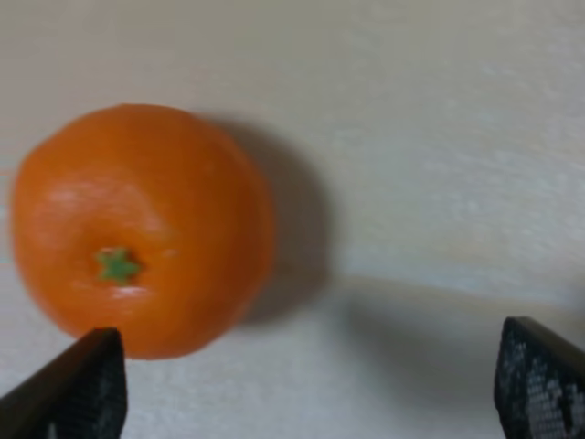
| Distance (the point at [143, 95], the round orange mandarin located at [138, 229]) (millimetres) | 66 |
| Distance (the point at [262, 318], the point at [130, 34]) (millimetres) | 108 |
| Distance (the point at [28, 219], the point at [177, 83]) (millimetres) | 70 |
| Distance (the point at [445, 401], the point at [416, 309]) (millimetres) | 37 |
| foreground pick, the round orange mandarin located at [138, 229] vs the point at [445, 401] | round orange mandarin located at [138, 229] |
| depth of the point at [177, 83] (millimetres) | 188 |
